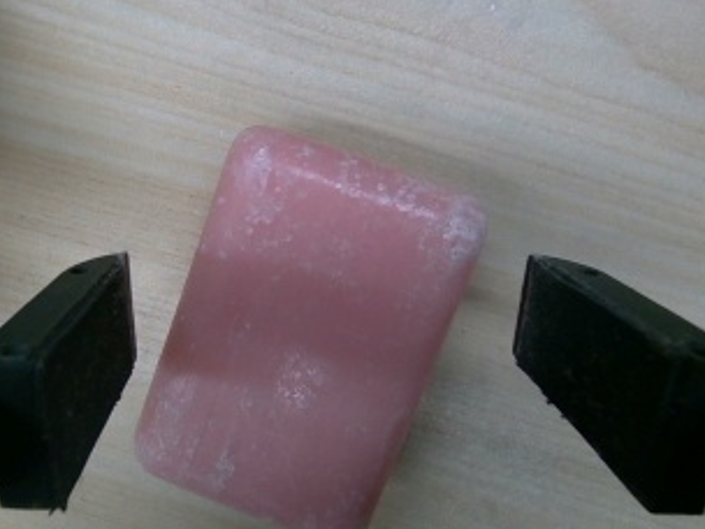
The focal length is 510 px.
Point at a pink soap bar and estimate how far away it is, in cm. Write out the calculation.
Location: (339, 244)
Opposite edges: (184, 292), (427, 379)
Apparent size = √((427 - 184)² + (379 - 292)²) = 258 px
Real size ≈ 4.3 cm
Distance = focal length × real size / apparent size = 510 × 4.3 / 258 = 8.5 cm
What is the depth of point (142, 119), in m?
0.126
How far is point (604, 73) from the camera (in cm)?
11.4
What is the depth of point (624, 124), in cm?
11.4
